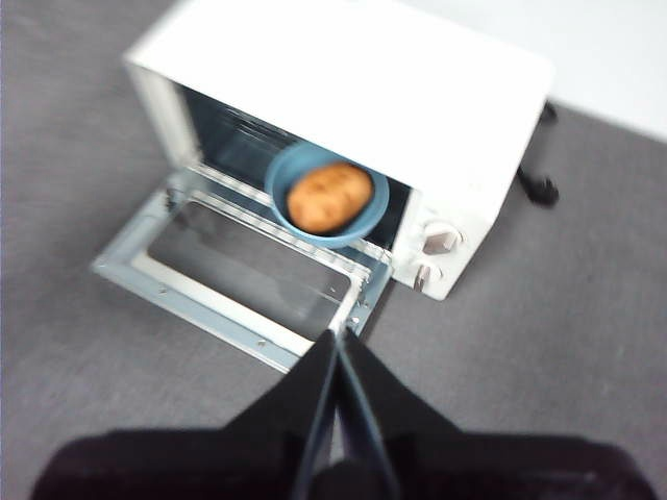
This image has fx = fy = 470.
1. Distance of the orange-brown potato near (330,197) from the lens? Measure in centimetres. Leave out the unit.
45.7
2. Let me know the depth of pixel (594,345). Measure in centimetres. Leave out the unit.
54.8
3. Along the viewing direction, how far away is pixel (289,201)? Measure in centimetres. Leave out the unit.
47.5
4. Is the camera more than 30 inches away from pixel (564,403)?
Nope
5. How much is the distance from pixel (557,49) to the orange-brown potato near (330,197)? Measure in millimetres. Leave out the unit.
432
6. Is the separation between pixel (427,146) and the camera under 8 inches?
Nope
